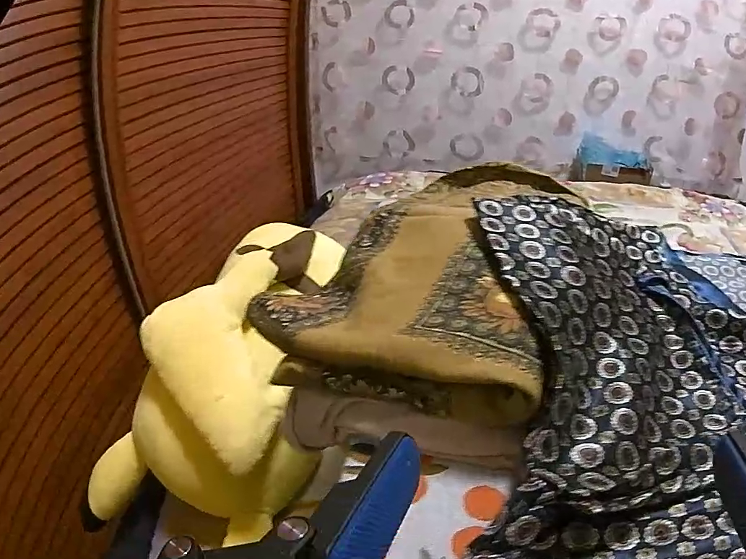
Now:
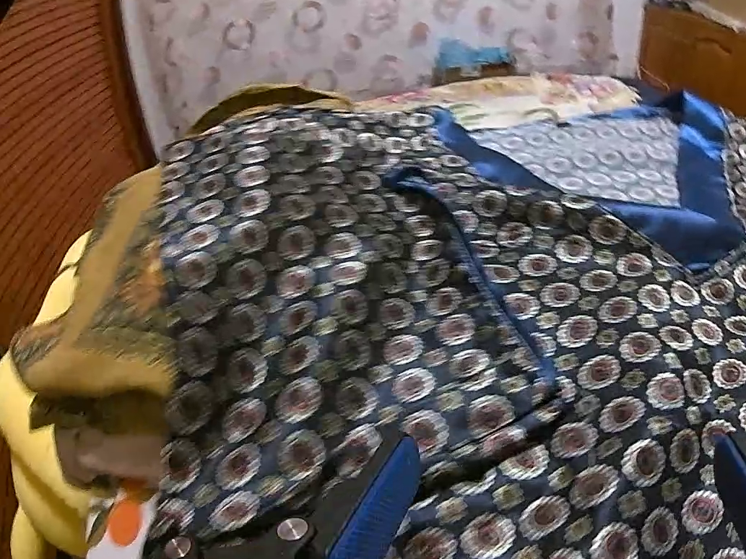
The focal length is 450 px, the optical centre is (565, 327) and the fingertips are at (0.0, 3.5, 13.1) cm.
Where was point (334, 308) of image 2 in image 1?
[636, 367]
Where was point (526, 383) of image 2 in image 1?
out of view
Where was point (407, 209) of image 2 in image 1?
[656, 308]
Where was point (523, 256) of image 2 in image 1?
[737, 360]
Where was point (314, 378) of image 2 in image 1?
[633, 409]
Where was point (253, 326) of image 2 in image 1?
[582, 365]
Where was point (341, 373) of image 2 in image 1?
[645, 410]
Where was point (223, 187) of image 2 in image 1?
[544, 255]
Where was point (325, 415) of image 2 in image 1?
[639, 435]
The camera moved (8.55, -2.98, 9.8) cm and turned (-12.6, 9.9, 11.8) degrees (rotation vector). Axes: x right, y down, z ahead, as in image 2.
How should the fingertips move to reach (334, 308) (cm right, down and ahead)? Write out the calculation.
Same point in image 1: (636, 367)
Lens distortion: too large to triangulate
Depth: about 16.3 cm
Right of the camera: about -9.3 cm
Down from the camera: about -0.8 cm
From the fingertips = (right, down, depth) - fingertips = (-9.3, -0.8, 16.3) - (0.0, 3.5, 13.1) = (-9.3, -4.3, 3.2) cm
Would closing now pinch that exact spot? no
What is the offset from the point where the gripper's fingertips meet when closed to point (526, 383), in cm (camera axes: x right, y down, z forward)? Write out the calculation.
Same point in image 1: out of view, so can't triangulate
Depth: about 16.6 cm
Right of the camera = (x - centre x) * depth / focal length = (526 - 565) * 16.6 / 450 = -1.4 cm
Down from the camera = (y - centre y) * depth / focal length = (383 - 327) * 16.6 / 450 = 2.1 cm
From the fingertips = (right, down, depth) - fingertips = (-1.4, 2.1, 16.6) - (0.0, 3.5, 13.1) = (-1.4, -1.4, 3.5) cm
Would closing now pinch that exact spot? no
